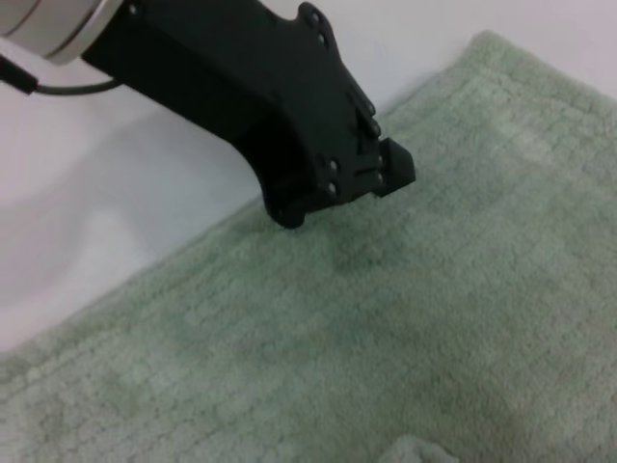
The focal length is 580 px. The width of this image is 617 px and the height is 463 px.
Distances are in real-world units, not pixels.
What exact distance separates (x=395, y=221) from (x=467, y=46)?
0.404 feet

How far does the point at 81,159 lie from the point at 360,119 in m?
0.157

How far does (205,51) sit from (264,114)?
0.034 meters

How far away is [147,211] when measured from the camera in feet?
0.956

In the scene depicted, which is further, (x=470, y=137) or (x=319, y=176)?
(x=470, y=137)

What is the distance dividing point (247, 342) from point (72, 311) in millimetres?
83

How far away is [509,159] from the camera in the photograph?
28.5cm

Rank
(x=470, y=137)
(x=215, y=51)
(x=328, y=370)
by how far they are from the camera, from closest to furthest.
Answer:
(x=215, y=51) < (x=328, y=370) < (x=470, y=137)

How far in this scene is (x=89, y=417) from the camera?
0.774ft

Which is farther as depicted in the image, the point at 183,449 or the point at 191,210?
the point at 191,210

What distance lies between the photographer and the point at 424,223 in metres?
0.270

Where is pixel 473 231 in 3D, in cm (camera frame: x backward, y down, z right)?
(-26.5, 0.0, 7.2)

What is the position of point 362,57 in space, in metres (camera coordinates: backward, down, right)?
(-0.334, -0.100, 0.027)

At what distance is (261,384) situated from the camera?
236mm

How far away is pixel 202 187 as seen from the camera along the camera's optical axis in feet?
0.972

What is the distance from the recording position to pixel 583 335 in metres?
0.235

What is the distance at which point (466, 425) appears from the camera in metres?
0.220

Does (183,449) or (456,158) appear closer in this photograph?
(183,449)

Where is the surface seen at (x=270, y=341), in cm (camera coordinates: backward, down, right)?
(-24.6, 4.6, -1.9)

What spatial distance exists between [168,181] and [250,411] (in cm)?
12.9

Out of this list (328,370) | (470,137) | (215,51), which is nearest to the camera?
(215,51)

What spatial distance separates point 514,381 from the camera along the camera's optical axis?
0.227m

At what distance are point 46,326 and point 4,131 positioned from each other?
0.134 meters
